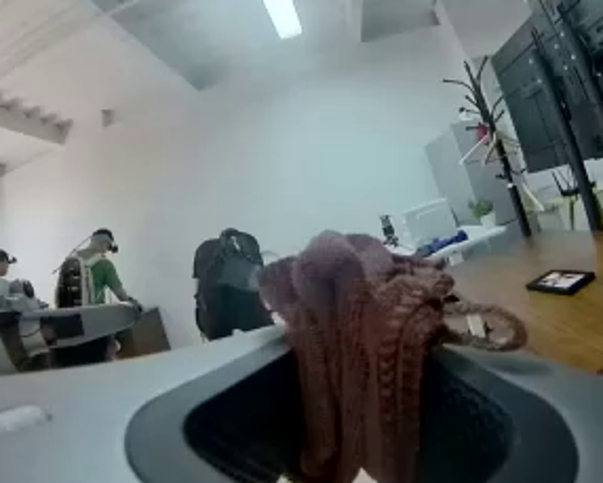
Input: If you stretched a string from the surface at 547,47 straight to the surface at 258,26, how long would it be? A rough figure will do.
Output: roughly 2.4 m
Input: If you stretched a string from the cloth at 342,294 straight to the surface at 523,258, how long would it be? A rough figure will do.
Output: roughly 1.2 m
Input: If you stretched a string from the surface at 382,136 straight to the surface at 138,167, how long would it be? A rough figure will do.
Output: roughly 2.5 m
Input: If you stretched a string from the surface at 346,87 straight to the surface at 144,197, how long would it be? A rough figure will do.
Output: roughly 2.3 m
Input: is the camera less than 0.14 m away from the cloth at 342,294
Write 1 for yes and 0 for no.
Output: 1
